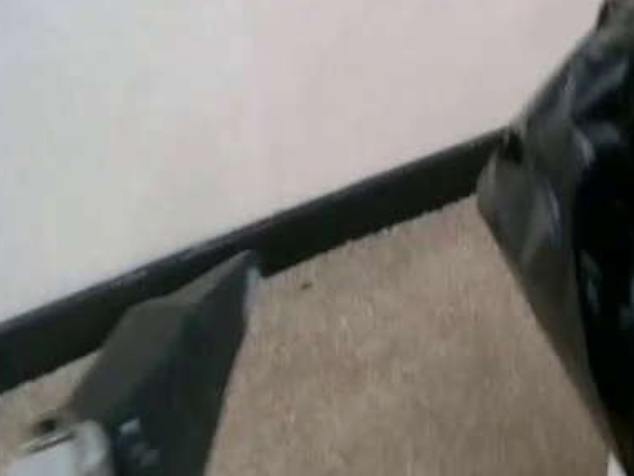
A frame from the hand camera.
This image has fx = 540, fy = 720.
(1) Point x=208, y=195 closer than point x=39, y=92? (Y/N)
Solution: N.
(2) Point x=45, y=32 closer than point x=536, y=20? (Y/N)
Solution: Y.
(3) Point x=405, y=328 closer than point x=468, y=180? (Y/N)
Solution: Y.
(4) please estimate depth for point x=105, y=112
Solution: 48.3 centimeters.
